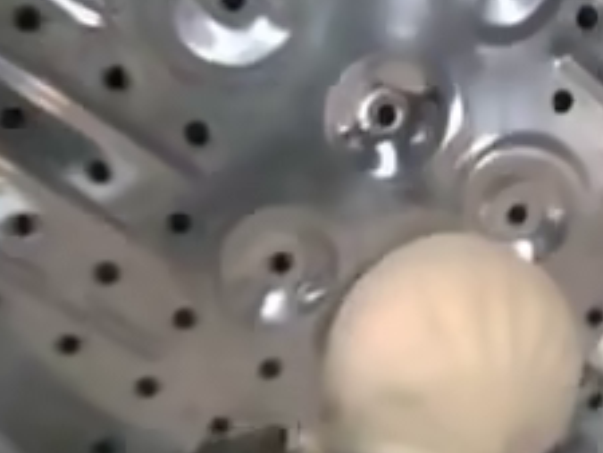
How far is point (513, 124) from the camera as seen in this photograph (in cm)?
26.8

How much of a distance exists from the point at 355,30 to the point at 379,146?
0.112 feet

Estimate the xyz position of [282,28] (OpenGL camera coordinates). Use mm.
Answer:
(-4, 55, -252)

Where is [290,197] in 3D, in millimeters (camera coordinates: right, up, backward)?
(-2, 9, -265)

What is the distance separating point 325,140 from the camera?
0.859ft

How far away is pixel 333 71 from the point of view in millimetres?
257

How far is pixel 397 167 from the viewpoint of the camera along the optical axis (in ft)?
0.875

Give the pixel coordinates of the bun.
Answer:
(448,365)

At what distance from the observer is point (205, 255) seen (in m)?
0.265

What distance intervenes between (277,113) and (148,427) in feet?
0.353

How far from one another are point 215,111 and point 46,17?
49 millimetres

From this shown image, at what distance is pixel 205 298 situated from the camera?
268 mm

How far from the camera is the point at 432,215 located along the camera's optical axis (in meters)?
0.270

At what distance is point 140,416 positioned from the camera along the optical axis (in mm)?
285
